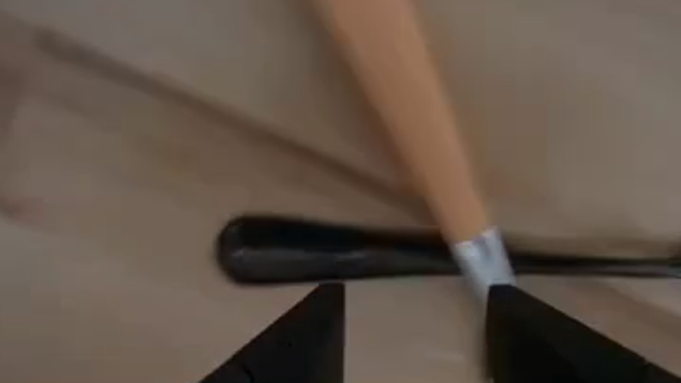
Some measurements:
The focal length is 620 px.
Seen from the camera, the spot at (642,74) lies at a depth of 13.3 centimeters.
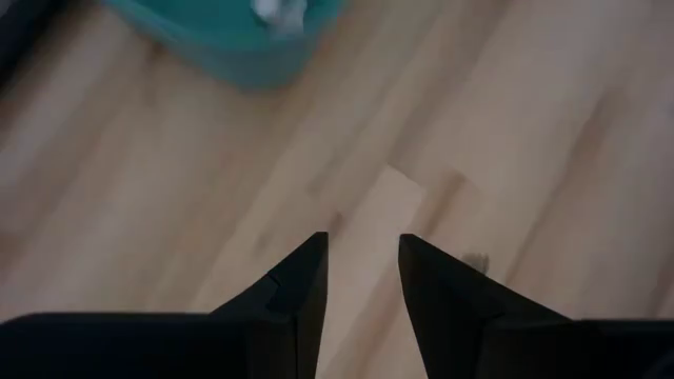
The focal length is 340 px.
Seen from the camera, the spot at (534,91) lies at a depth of 28.3 centimeters.
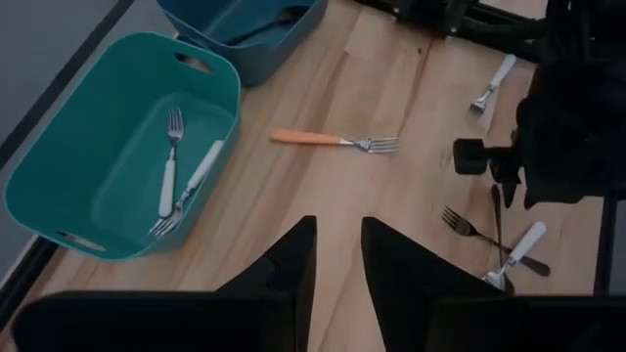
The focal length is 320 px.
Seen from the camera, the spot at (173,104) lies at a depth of 51.0 centimeters.
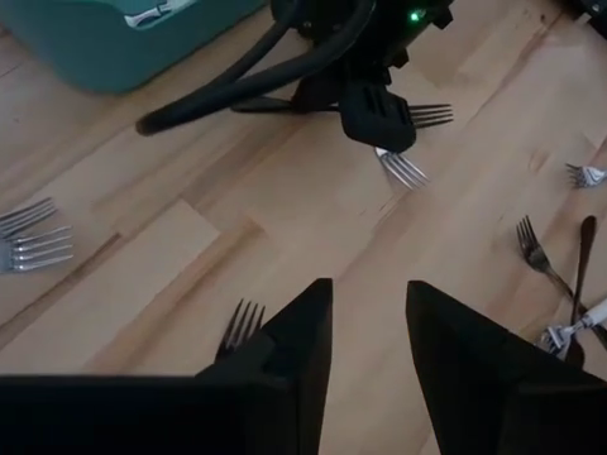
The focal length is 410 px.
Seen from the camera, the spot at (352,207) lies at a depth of 36.2 centimeters.
